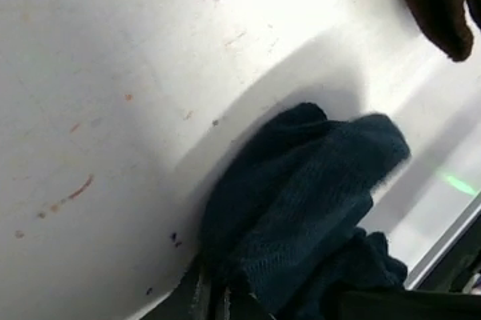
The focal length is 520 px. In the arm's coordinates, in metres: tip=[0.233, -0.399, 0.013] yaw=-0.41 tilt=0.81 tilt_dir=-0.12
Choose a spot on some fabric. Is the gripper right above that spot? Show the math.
Fabric: pixel (309, 195)
Going straight down, the gripper lands at: (207, 258)
Error right in the image: about 0.023 m
Error up in the image: about 0.021 m
Image right, in the arm's axes = (cos(yaw), sin(yaw)) = (cos(-0.41), sin(-0.41)) = (0.917, -0.399)
Image up, in the arm's axes = (-sin(yaw), cos(yaw)) = (0.399, 0.917)
Move = error right * image right + error up * image up = 0.023 * (0.917, -0.399) + 0.021 * (0.399, 0.917) = (0.029, 0.010) m
New position = tip + move = (0.233, -0.399) + (0.029, 0.010) = (0.262, -0.389) m
Distance to move = sqrt(0.029^2 + 0.010^2) = 0.031 m
Lined up (within 0.02 m)? 0.031 >= 0.02, so no
